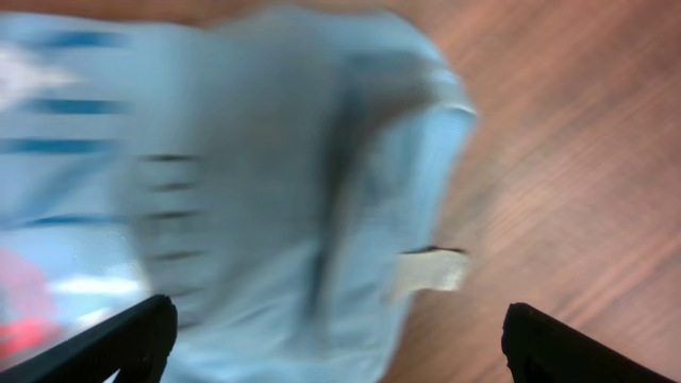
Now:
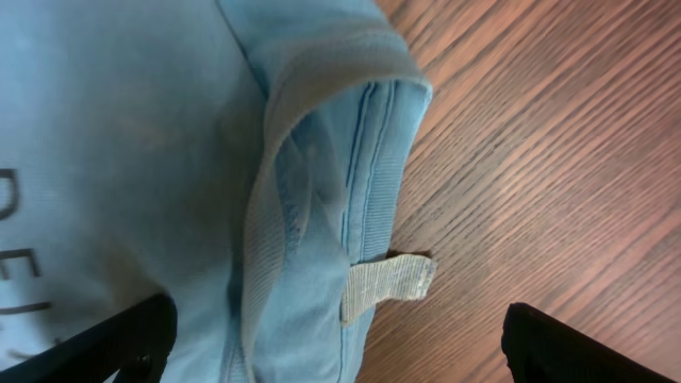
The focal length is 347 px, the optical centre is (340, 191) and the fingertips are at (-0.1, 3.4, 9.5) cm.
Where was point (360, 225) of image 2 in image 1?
[408, 221]
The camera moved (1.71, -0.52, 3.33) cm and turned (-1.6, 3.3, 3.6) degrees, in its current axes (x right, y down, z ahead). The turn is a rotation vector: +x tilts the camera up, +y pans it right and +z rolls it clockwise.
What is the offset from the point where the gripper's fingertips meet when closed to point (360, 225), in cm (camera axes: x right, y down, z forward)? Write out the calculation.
Same point in image 1: (408, 221)
Lens distortion: small
Without the rotation = (408, 221) rotated by (1.6, -3.3, -3.6) degrees = (389, 207)
Shift in x = 389 − 360 = 29 px
Pixels from centre = 389 − 340 = 49 px
Depth = (focal length × move right − pixels from centre × move ahead) / shift = (347 × 1.71 − 49 × 3.33) / 29 = (593.37 − 163.17) / 29 = 430.2 / 29 = 14.8 cm
Right of the camera = (x − centre x) × depth / focal length = (360 − 340) × 14.8 / 347 = 0.9 cm
Down from the camera = (y − centre y) × depth / focal length = (225 − 191) × 14.8 / 347 = 1.5 cm
From the fingertips = (right, down, depth) − fingertips = (0.9, 1.5, 14.8) − (-0.1, 3.4, 9.5) = (1.0, -1.9, 5.3) cm
Between the fingers? no
